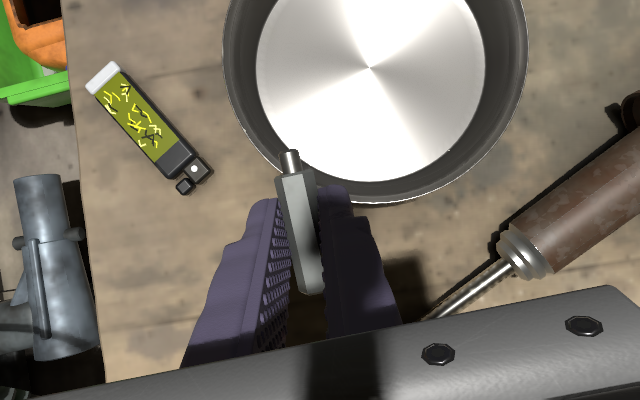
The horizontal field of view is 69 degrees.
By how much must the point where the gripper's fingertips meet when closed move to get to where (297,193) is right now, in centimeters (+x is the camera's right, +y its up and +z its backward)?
(-0.2, 1.0, 1.2)

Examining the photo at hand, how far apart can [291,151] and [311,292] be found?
2.14 inches

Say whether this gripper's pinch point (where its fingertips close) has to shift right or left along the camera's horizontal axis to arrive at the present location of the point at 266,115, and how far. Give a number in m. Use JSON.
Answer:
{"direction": "left", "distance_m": 0.024}

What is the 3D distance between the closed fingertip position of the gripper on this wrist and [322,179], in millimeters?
62

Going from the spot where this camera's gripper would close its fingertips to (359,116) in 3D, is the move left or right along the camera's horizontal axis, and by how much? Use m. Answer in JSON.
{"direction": "right", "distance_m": 0.028}

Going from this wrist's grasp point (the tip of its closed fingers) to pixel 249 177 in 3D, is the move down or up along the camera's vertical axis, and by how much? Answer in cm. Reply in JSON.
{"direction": "up", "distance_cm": 2.1}

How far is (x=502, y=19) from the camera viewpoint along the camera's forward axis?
0.23 m

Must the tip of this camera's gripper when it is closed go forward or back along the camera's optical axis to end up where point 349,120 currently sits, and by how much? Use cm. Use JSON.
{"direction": "forward", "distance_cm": 7.1}

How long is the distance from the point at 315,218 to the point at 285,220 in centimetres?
1.2

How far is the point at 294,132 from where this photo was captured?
0.846 feet

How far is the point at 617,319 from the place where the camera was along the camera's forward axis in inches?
2.56

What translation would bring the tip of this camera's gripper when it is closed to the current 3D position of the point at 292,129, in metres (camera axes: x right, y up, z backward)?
(-0.009, 0.047, -0.073)

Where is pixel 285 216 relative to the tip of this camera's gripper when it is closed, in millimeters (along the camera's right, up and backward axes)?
(-7, 1, 7)

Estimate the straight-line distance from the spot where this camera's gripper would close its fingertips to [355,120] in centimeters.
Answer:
9.2

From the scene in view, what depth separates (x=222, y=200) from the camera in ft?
0.89

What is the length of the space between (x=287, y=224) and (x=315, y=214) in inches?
0.46

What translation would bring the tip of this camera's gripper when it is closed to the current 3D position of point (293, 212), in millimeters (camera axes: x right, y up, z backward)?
(-4, 3, 11)

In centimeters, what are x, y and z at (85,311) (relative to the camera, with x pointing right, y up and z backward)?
(-22.9, -10.9, -45.2)

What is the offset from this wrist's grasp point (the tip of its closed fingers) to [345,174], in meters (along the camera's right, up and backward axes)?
(0.020, 0.022, -0.072)

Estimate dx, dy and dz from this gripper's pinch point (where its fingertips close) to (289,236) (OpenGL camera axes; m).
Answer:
(-0.006, -0.006, 0.005)
